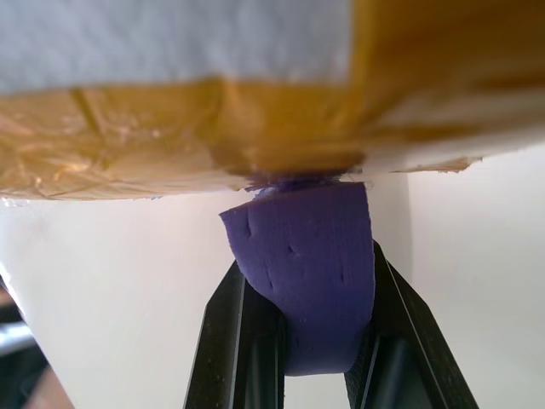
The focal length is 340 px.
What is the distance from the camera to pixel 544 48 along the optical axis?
0.046 m

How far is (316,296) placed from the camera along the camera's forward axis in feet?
0.208

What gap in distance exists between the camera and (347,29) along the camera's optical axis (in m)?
0.043

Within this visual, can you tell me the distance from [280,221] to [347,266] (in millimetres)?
15

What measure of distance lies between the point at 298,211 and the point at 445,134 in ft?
0.091

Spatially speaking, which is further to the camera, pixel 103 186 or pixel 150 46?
pixel 103 186

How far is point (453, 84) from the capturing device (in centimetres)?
4.7

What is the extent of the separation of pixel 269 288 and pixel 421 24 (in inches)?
1.91

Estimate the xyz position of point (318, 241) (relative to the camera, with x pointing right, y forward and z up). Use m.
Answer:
(0.008, 0.061, -0.006)

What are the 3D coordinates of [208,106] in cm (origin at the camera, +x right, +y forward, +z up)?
(-0.9, 4.9, 1.5)

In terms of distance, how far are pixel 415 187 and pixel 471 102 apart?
0.133m

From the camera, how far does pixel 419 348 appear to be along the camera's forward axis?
0.195ft

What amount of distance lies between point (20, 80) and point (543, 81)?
0.073m

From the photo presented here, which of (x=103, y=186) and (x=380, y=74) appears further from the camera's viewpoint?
(x=103, y=186)

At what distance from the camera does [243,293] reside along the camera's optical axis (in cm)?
6.5

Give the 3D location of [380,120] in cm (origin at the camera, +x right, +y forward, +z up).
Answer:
(1.7, 5.1, 1.3)

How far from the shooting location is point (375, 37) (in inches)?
1.70

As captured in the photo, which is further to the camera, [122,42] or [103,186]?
[103,186]

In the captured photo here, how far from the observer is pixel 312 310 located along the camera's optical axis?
0.064m

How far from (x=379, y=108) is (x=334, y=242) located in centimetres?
2.4

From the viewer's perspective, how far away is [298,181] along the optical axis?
63 millimetres
